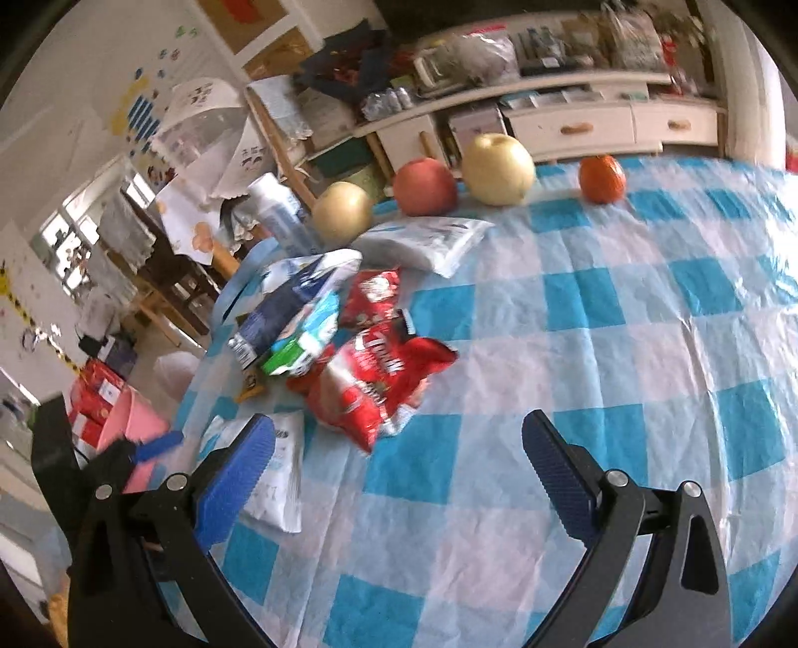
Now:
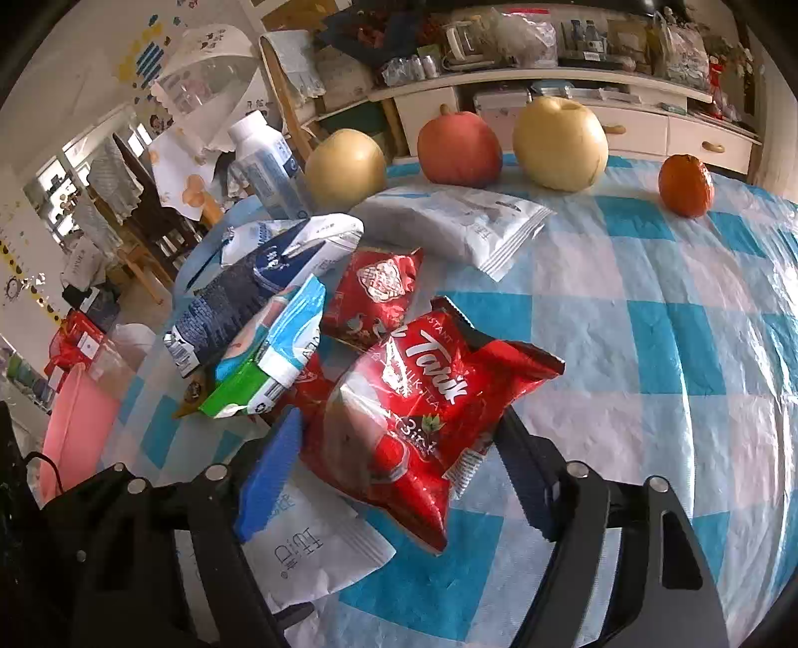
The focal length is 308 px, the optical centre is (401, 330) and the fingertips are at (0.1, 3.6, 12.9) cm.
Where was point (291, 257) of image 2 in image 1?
[316, 279]
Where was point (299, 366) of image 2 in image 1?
[323, 344]
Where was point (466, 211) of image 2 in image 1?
[429, 235]
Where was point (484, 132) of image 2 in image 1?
[440, 172]
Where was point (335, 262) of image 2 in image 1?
[344, 281]
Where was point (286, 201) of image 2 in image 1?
[299, 242]
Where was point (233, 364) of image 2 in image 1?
[283, 342]
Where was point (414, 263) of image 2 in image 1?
[397, 275]
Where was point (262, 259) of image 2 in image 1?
[298, 281]
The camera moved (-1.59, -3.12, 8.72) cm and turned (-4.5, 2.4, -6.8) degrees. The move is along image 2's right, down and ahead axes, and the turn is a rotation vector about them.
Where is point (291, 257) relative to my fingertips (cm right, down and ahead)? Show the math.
Match in image 1: (316, 279)
Lens distortion: too large to triangulate
Estimated depth ≈ 13.7 cm
Right of the camera ≈ -5.2 cm
Down from the camera ≈ -3.4 cm
Offset = (right, down, depth) − fingertips = (-5.2, -3.4, 13.7) − (0.1, 3.6, 12.9) = (-5.3, -7.0, 0.8) cm
Between the fingers? no
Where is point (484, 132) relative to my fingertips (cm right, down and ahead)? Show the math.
Match in image 1: (440, 172)
Lens distortion: too large to triangulate
Estimated depth ≈ 20.3 cm
Right of the camera ≈ 6.6 cm
Down from the camera ≈ -15.8 cm
Offset = (right, down, depth) − fingertips = (6.6, -15.8, 20.3) − (0.1, 3.6, 12.9) = (6.5, -19.4, 7.4) cm
Between the fingers? no
